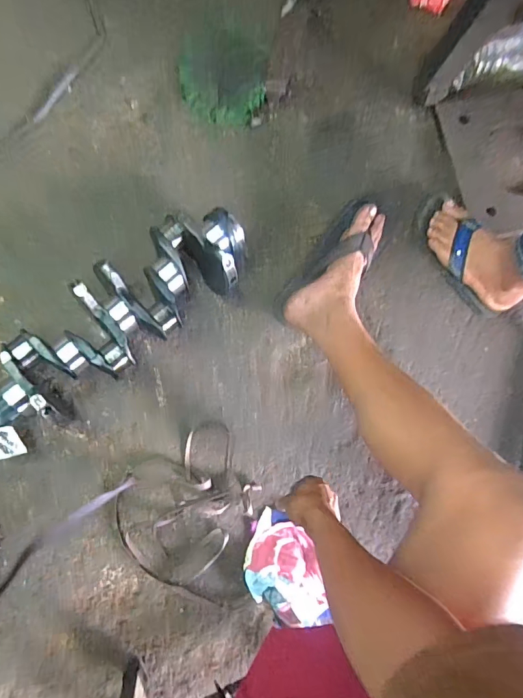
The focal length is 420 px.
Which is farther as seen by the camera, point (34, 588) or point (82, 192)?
point (82, 192)

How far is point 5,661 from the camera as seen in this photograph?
22.63 inches

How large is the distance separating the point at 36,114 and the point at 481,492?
3.132 ft

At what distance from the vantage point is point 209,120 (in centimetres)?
87.5

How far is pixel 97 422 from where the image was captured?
0.693 metres

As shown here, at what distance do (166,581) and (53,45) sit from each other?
40.78 inches

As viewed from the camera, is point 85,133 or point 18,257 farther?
point 85,133

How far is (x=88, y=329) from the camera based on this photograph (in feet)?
2.365

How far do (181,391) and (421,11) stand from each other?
99.1 centimetres

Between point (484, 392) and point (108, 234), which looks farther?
point (484, 392)

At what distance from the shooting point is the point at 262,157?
2.929 ft

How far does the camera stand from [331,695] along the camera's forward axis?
39.2 centimetres

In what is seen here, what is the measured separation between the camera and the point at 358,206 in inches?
30.44

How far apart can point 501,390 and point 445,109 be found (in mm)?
595

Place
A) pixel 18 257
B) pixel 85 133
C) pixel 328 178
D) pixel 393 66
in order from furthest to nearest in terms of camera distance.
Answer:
pixel 393 66 → pixel 328 178 → pixel 85 133 → pixel 18 257

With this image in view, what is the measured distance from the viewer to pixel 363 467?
30.81 inches

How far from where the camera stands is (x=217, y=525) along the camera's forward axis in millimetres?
693

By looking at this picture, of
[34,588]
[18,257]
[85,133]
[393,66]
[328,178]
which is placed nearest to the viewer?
[34,588]

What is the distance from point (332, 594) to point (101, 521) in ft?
1.443

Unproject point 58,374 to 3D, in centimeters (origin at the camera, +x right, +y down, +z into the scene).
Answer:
(-35.5, 4.7, 69.2)

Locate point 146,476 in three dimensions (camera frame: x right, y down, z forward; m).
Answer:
(-0.204, 0.226, 0.689)

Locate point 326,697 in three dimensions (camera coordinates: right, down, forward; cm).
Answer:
(6.8, 36.1, 39.1)

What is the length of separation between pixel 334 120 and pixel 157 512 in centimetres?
85.4
